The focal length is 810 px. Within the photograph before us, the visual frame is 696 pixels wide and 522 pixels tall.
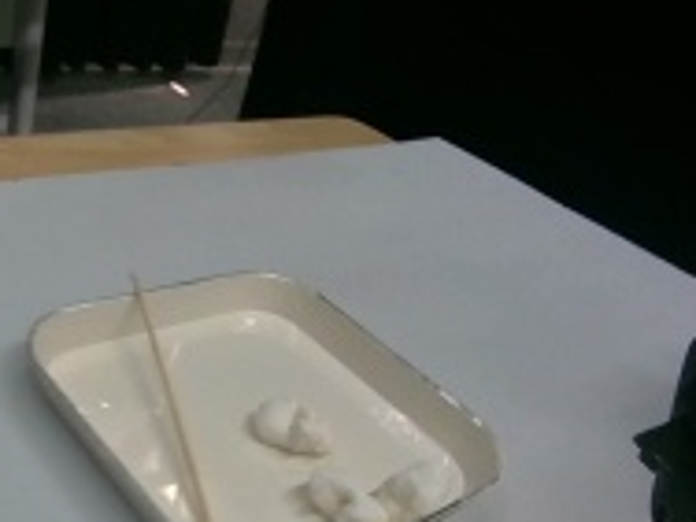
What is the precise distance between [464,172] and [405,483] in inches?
15.30

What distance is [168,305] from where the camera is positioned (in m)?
0.351

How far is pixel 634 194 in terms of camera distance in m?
1.031

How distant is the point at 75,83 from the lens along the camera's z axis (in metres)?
2.387

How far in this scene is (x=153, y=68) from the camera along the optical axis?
2.622 meters

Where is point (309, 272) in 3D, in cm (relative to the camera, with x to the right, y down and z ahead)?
(-2.3, 0.6, 44.4)

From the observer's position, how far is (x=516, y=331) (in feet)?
1.506

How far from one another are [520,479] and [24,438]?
203 millimetres

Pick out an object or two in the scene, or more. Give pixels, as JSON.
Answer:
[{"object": "tray", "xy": [94, 401]}]

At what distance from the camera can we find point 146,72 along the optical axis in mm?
2608

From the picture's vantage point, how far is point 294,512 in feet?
0.922

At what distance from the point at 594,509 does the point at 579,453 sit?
0.036 m

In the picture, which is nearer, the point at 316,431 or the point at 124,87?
the point at 316,431

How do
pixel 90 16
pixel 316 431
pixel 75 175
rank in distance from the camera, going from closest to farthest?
pixel 316 431, pixel 75 175, pixel 90 16

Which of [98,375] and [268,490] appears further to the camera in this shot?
[98,375]

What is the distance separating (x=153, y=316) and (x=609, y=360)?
9.98 inches

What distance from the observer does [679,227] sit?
99.7 centimetres

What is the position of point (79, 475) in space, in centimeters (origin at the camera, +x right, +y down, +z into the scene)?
(-9.2, 7.4, 26.2)
